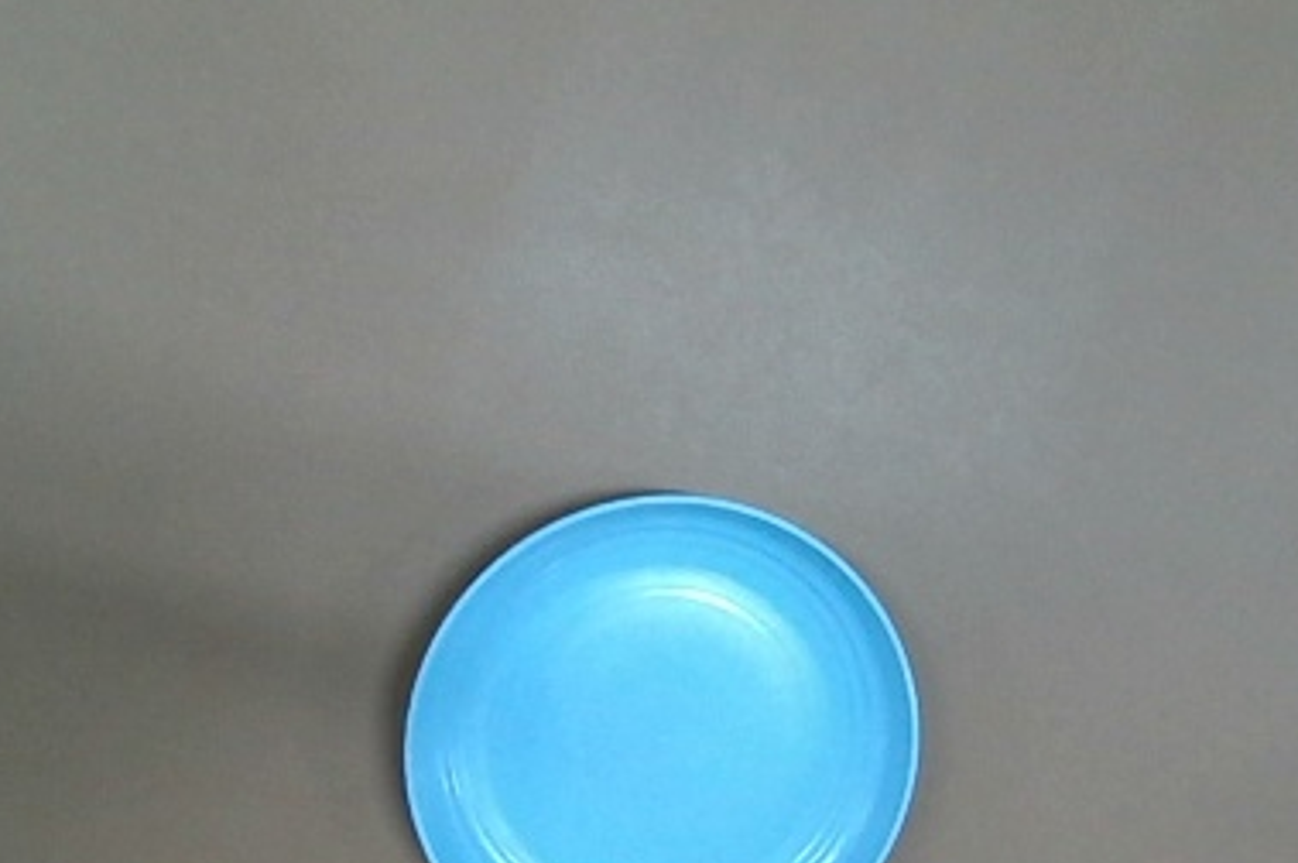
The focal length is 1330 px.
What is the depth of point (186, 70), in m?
0.46
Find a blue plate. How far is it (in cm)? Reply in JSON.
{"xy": [662, 720], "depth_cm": 52.0}
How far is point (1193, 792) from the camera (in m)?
0.58
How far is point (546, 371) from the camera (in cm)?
49.7
